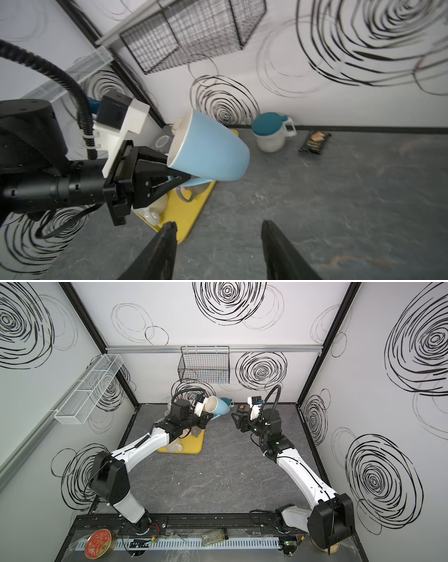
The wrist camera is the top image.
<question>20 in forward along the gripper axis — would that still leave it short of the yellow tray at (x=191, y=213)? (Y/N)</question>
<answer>N</answer>
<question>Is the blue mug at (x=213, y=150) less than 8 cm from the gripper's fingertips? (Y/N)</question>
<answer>N</answer>
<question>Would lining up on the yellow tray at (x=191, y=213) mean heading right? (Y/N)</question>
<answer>N</answer>
